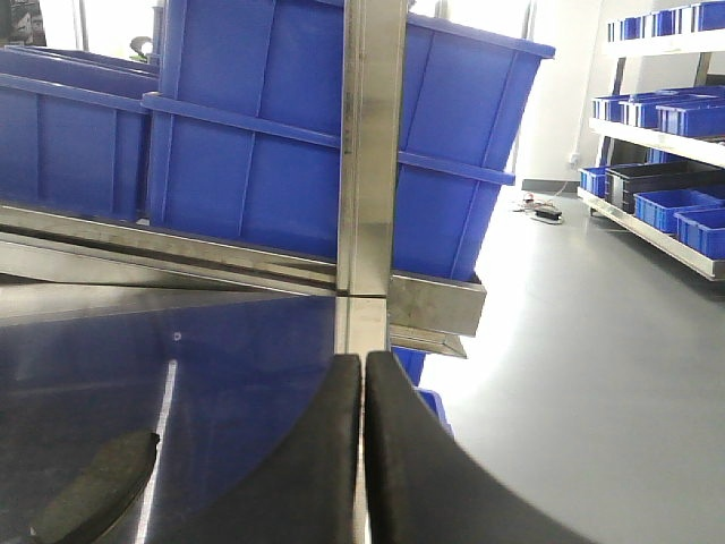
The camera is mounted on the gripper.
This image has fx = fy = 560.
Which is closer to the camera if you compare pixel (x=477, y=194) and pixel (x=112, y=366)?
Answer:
pixel (x=112, y=366)
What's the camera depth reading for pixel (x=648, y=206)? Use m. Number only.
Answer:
3.523
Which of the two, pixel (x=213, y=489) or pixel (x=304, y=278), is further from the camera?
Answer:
pixel (x=304, y=278)
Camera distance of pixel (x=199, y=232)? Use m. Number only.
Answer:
0.744
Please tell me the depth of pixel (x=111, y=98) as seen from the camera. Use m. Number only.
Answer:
0.702
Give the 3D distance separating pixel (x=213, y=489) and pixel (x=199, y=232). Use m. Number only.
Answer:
0.449
